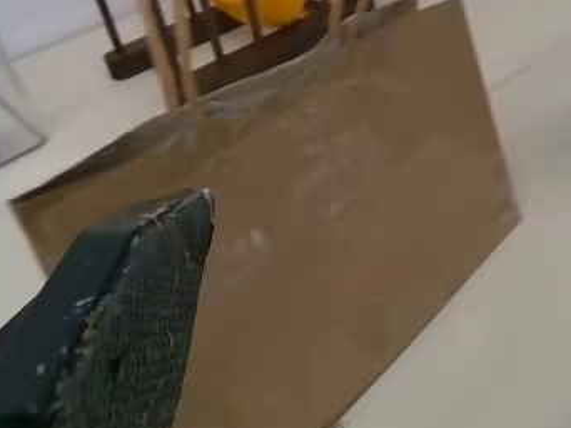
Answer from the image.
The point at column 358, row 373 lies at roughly 10.8 inches from the camera.
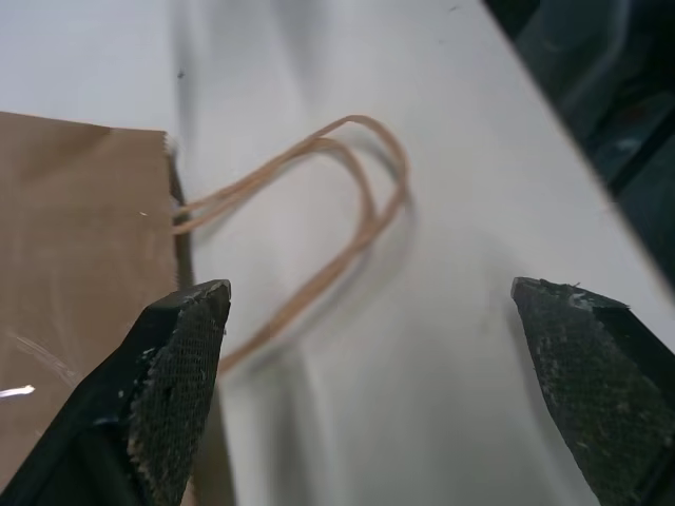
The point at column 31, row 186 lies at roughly 6.5 inches from the camera.
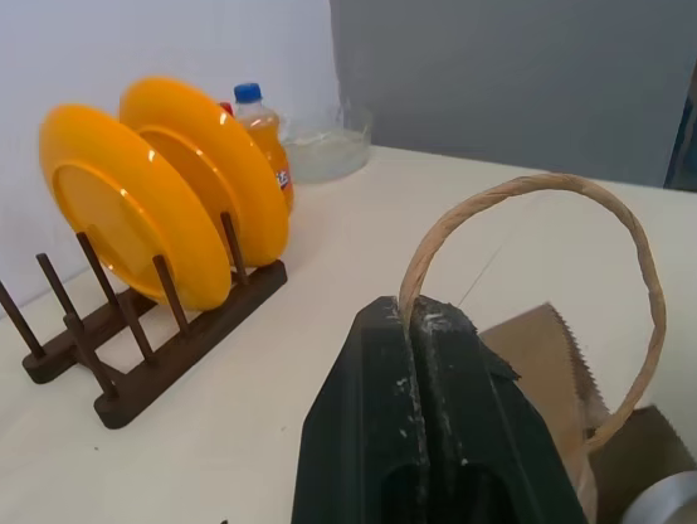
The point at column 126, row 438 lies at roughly 14.0 inches from the camera.
